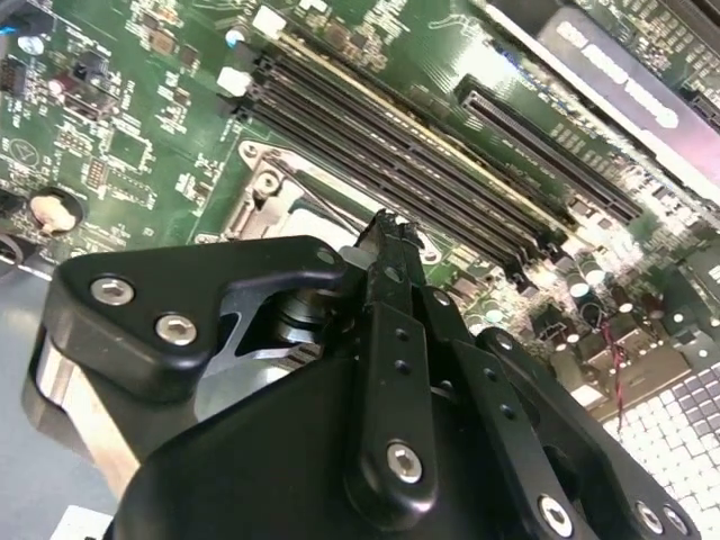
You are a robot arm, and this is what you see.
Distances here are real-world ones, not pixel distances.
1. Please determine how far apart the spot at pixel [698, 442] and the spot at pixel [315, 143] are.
20.0 cm
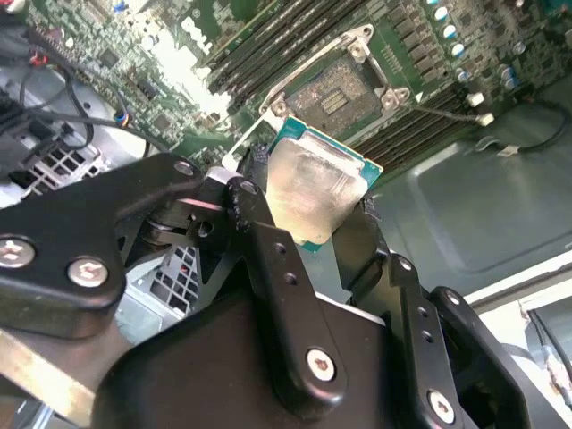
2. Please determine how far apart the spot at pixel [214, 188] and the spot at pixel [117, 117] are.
20.5 cm
